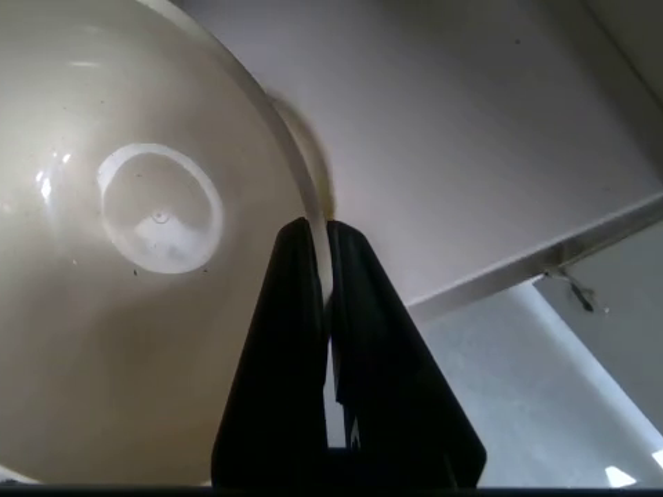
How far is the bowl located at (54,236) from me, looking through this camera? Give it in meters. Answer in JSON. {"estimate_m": 0.17}
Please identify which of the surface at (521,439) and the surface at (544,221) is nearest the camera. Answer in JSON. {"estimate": "surface at (544,221)"}
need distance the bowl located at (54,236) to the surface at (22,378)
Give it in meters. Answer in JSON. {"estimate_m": 0.06}
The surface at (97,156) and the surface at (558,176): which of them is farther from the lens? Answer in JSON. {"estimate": "surface at (558,176)"}
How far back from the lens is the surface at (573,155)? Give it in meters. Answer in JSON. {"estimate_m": 0.21}
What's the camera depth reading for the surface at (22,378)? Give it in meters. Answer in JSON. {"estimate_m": 0.16}
